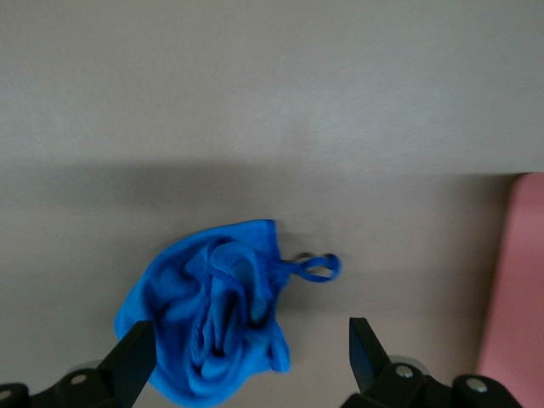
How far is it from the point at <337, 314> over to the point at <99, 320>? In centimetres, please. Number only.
16.3
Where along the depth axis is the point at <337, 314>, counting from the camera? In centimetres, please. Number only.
22.6
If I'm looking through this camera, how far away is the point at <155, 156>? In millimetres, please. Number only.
207
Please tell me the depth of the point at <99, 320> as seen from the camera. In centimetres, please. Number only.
22.3
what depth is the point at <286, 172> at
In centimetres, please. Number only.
21.0
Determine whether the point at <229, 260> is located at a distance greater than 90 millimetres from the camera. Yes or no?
yes
